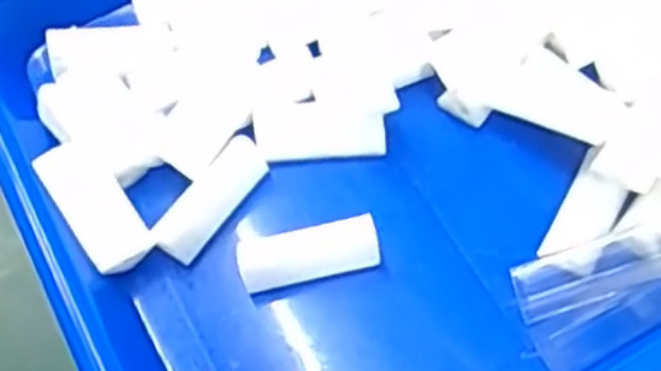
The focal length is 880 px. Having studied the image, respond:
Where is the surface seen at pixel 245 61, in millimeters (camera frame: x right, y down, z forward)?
(-31, -45, 320)

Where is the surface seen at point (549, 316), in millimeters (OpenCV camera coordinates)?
(67, 40, 266)

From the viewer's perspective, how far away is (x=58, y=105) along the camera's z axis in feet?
1.021

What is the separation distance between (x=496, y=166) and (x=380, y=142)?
0.137 feet

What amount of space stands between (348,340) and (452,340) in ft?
0.108

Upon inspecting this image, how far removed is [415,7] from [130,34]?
0.105 meters

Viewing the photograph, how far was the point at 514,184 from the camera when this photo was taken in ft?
0.994

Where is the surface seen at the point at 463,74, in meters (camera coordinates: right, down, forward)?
(0.046, -0.039, 0.306)

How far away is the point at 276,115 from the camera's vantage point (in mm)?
309

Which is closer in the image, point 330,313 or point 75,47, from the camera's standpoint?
point 330,313

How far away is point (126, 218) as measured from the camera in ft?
0.956

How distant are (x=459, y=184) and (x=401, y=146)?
0.025 m

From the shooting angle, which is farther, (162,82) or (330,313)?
(162,82)

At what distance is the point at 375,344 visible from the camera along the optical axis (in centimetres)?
27.9

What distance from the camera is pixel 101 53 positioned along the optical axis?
12.71 inches

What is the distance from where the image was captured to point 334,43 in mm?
321

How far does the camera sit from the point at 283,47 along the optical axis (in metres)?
0.323

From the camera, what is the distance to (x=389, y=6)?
12.61 inches

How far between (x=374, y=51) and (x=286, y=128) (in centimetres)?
4.2
